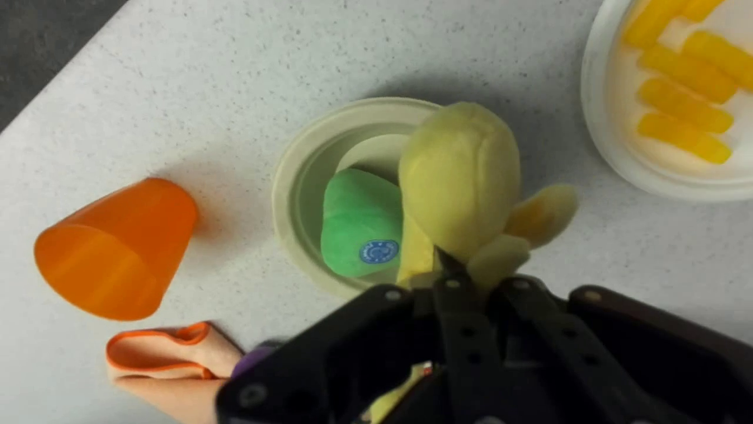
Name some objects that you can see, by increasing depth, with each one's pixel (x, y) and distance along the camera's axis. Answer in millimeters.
- yellow food stick: [731, 59], 223 mm
- yellow food stick: [701, 77], 227 mm
- white plate: [612, 78], 235 mm
- yellow food stick: [660, 93], 236 mm
- yellow food stick: [665, 128], 246 mm
- green plush toy: [361, 236], 247 mm
- beige bowl: [371, 135], 274 mm
- orange plastic cup: [116, 257], 310 mm

